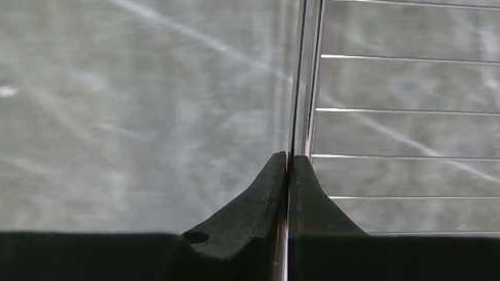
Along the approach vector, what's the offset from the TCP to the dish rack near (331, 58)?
Close to 9.2 cm.
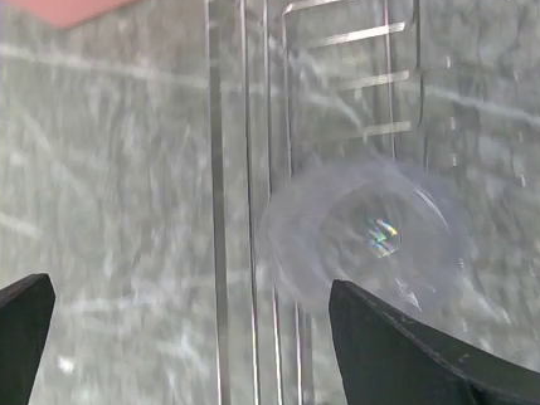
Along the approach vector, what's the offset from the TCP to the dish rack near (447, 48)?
Close to 20.1 cm.
